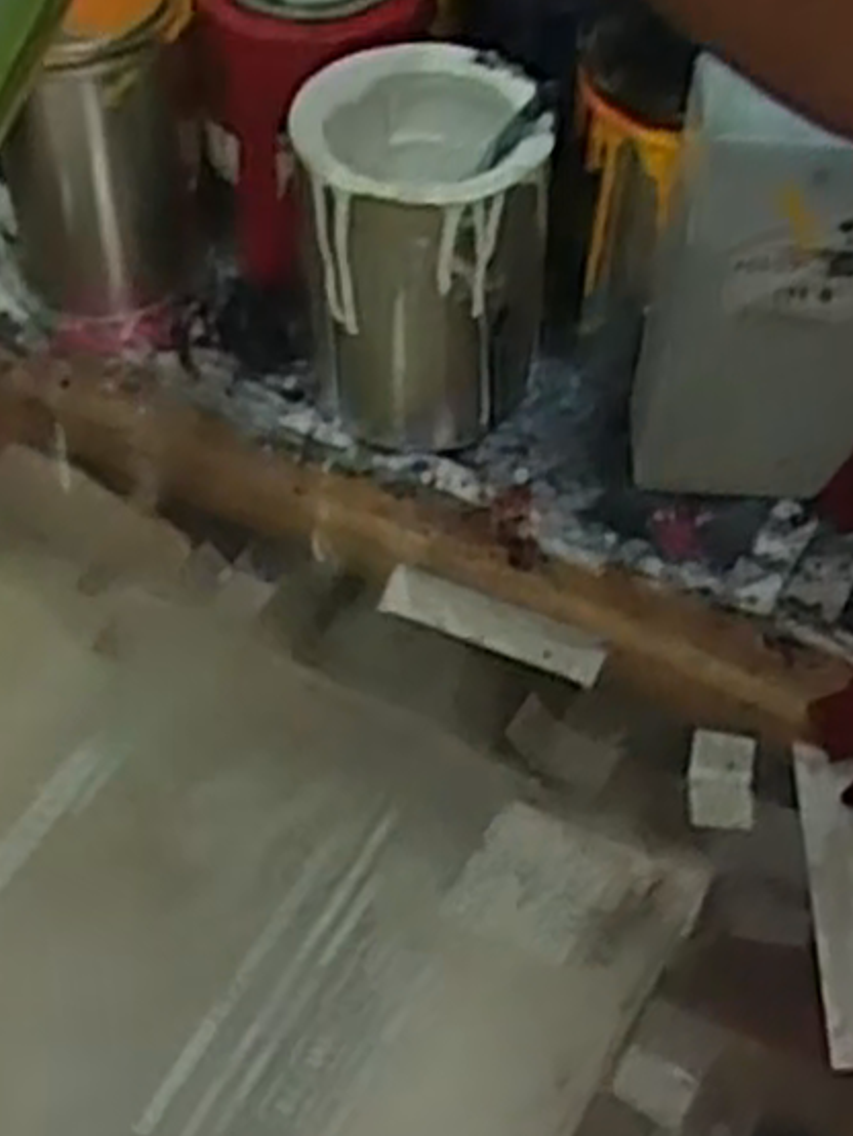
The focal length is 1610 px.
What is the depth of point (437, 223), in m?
0.697
